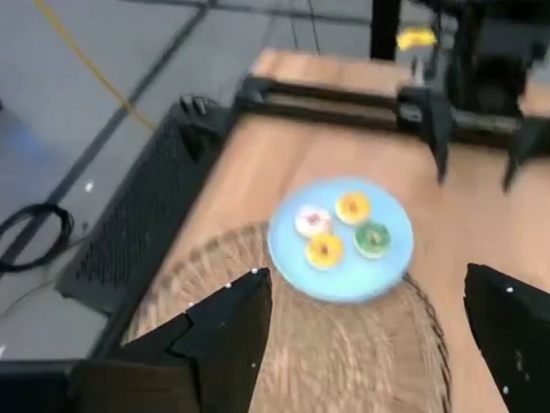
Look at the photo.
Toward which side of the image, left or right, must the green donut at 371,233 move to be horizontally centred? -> left
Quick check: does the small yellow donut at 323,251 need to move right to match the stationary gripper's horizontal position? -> yep
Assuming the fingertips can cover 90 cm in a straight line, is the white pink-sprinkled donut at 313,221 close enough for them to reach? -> yep
